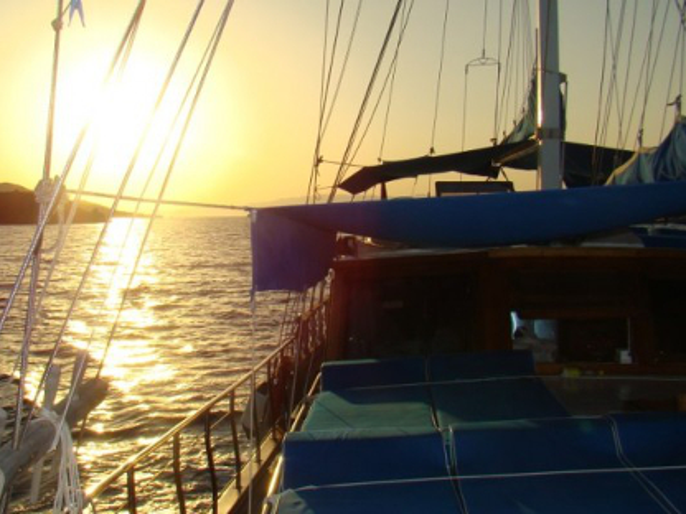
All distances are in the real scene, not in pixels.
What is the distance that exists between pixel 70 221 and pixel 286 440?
1.70 meters

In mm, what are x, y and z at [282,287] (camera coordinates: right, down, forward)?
(-540, 273, 6240)

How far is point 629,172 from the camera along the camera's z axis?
9.11 meters

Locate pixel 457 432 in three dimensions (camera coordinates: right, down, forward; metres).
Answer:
(0.65, 1.00, 4.03)

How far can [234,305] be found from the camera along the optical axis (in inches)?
1457

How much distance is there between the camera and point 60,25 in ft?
9.70

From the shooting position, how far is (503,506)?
3.47m

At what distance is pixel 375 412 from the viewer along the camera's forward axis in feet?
16.3

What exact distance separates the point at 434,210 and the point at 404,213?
24cm

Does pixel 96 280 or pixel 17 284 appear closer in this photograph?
pixel 17 284

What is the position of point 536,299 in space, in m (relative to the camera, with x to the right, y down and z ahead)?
(1.90, 0.42, 7.05)

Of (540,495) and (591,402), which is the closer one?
(540,495)

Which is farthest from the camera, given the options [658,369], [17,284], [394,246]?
[394,246]

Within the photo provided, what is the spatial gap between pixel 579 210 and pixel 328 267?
3081 millimetres

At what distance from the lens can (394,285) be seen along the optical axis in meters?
7.53

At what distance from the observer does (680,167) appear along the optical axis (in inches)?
236

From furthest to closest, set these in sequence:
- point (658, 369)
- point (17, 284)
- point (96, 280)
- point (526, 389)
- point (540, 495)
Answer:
point (96, 280), point (658, 369), point (526, 389), point (540, 495), point (17, 284)

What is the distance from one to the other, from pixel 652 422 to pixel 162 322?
3038 centimetres

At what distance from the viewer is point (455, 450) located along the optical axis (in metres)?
3.97

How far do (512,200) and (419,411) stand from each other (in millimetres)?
1592

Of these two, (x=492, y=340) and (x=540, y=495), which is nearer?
(x=540, y=495)

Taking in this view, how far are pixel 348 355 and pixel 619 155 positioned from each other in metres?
8.46

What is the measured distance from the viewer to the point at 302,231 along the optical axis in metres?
5.99
